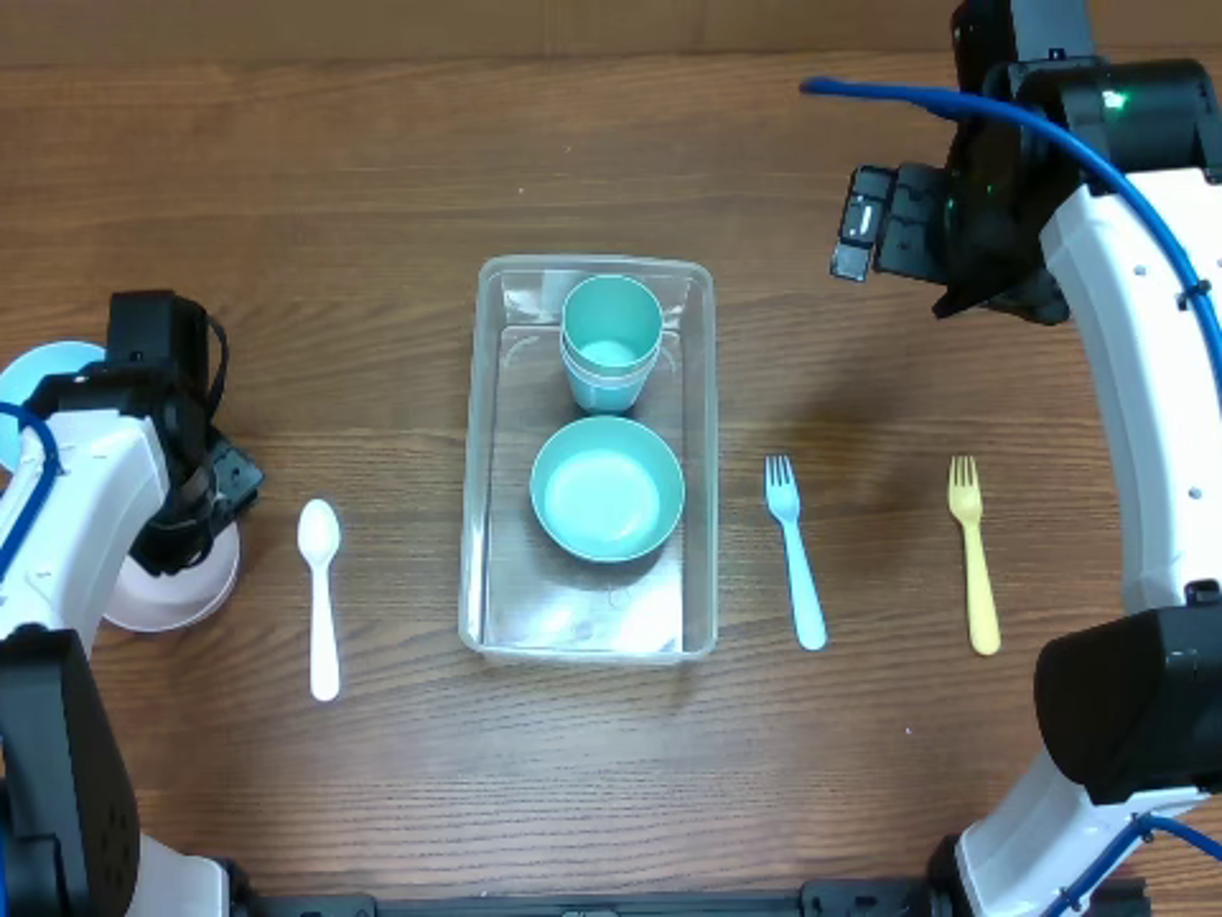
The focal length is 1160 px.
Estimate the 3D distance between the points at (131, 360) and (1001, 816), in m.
0.56
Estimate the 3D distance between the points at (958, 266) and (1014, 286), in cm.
4.2
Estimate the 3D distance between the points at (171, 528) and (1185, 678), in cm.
58.8
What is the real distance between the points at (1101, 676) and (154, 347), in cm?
53.0
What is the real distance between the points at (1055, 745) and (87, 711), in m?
0.41
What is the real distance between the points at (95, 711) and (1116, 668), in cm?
40.6
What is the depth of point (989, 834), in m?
0.66
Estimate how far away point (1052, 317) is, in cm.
68.9
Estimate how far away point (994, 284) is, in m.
0.67
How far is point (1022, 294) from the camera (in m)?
0.67
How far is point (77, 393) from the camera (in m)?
0.61
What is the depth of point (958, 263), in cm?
65.1
